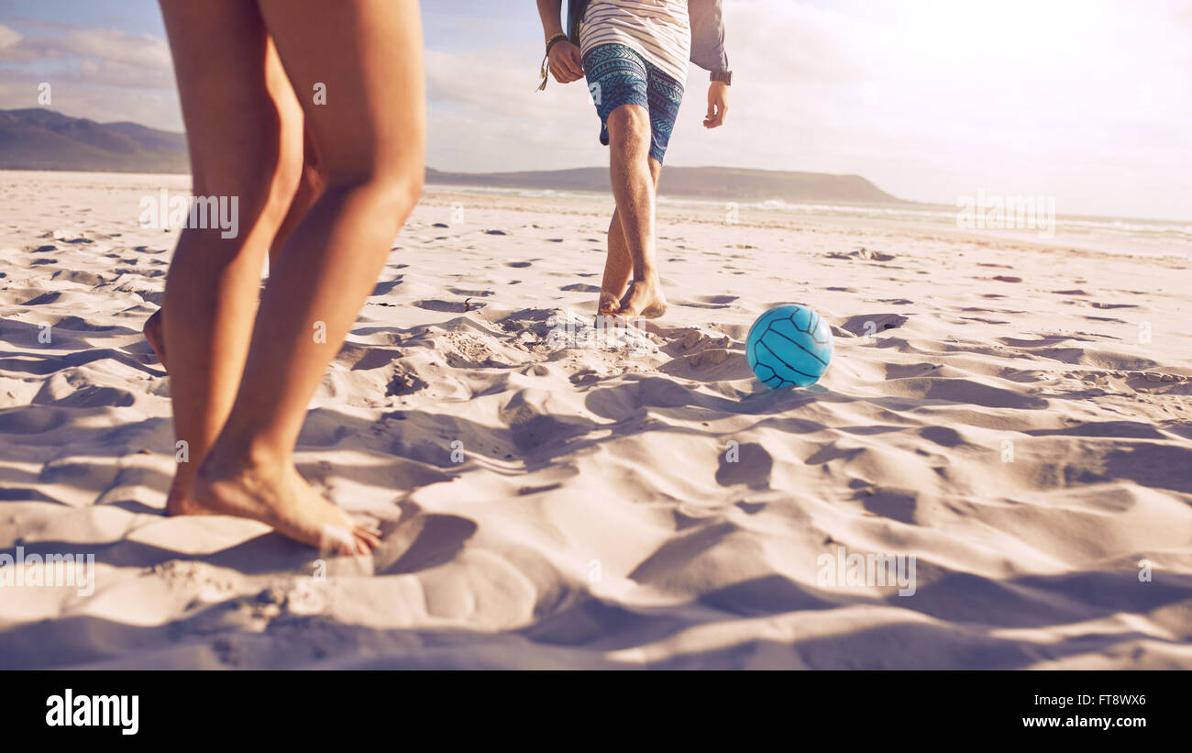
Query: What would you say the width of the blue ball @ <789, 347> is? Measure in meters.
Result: 0.20 m
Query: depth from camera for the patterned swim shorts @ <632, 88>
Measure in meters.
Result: 2.40 m
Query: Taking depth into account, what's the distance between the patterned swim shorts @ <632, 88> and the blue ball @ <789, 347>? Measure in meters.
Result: 0.88 m
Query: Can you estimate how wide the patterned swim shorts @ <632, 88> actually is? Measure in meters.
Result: 0.31 m
